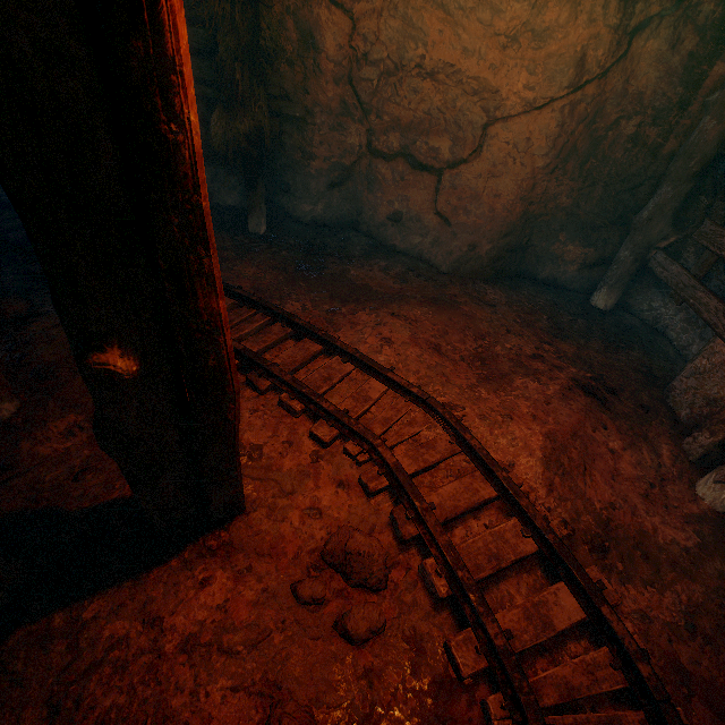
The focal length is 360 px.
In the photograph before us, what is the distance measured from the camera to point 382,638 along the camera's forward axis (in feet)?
6.61

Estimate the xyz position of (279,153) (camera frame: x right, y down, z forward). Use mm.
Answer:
(-1319, -3311, 5742)

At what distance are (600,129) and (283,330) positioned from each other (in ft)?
15.9

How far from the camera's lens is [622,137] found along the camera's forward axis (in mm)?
4723

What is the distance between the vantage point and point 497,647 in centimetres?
189

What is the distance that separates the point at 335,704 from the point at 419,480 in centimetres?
142

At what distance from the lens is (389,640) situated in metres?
2.01

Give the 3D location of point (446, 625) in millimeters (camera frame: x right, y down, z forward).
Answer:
(498, 1554, 2139)

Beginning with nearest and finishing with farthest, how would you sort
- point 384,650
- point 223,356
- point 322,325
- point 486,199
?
point 223,356 → point 384,650 → point 322,325 → point 486,199

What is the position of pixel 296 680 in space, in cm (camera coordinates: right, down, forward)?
(-33, 156, 178)

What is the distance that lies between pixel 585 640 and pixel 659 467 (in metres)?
1.86

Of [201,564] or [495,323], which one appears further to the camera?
[495,323]

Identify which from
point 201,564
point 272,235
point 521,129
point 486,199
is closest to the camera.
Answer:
point 201,564

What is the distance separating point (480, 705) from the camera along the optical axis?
1840 mm

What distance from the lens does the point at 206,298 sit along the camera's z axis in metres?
1.33

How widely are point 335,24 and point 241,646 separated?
602 centimetres

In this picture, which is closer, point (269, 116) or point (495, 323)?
point (495, 323)

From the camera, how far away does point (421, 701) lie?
1796 millimetres

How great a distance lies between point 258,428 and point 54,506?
1327mm

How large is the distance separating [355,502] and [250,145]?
16.3 feet

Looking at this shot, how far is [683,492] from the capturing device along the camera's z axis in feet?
10.3

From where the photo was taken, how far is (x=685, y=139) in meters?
4.54

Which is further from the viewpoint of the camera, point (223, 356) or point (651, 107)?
point (651, 107)
